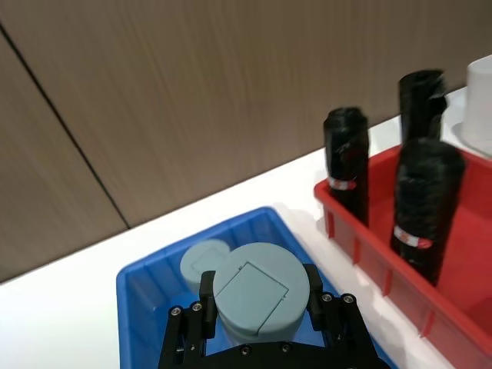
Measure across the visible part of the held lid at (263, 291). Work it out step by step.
True size ~ 5.0 cm
Opposite edges: (214, 296), (309, 288)
Size in the image = sqrt((309 - 214)**2 + (296 - 288)**2) = 95 px
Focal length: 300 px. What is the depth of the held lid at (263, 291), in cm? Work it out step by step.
Depth = focal length * true size / size in the image = 300 * 5.0 / 95 = 15.8 cm
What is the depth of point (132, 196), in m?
0.440
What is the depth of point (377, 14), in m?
0.456
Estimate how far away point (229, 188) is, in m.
0.500
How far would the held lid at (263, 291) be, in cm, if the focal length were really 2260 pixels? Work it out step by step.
Depth = focal length * true size / size in the image = 2260 * 5.0 / 95 = 118.9 cm
